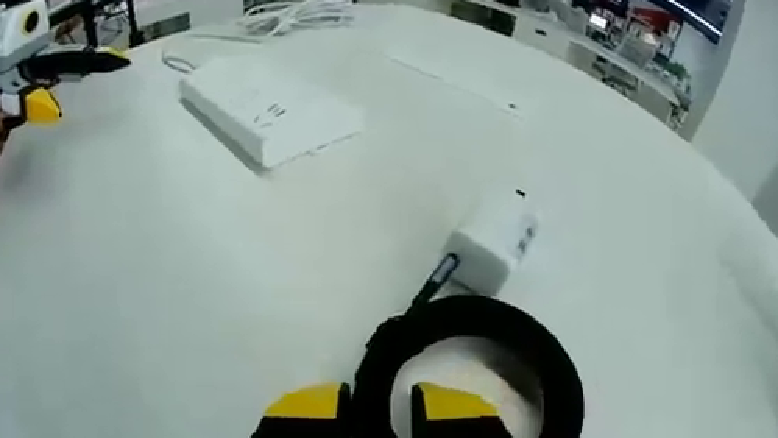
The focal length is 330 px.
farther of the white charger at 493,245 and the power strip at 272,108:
The power strip
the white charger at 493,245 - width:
32 mm
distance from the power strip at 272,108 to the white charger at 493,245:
188 mm
